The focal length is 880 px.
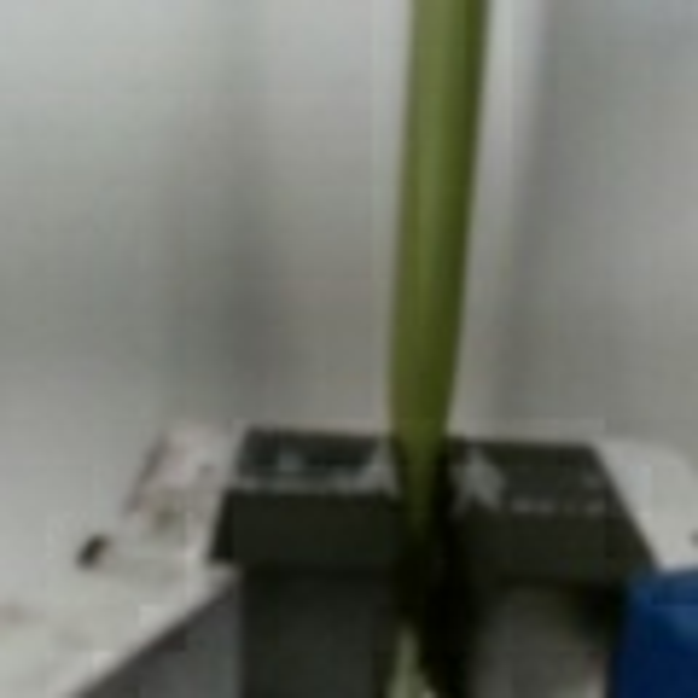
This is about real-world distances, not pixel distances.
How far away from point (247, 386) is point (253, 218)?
0.183 feet

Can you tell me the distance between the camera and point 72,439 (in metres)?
0.298

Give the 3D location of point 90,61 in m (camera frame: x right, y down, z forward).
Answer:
(-0.088, -0.097, 0.275)

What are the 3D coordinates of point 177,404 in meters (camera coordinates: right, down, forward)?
(-0.067, 0.009, 0.296)

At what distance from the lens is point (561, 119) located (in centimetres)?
28.0

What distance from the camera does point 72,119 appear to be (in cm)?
27.8

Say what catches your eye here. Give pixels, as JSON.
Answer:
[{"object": "green flower stem", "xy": [433, 293]}]

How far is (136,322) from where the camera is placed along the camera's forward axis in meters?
0.291

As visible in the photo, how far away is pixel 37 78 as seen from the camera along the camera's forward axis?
27.6cm

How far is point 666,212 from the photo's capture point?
28.5cm

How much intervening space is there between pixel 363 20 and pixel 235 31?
0.129 feet

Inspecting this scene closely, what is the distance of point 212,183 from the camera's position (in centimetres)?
28.2

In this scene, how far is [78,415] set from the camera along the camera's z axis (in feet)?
0.973

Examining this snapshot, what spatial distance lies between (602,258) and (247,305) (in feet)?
0.385
